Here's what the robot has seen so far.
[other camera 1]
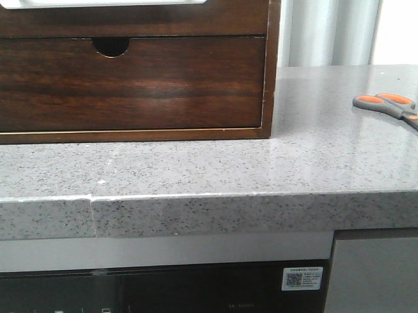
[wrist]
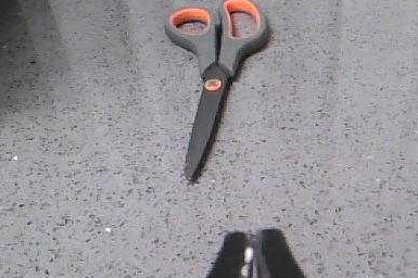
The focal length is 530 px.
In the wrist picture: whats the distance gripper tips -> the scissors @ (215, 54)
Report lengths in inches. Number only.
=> 10.5
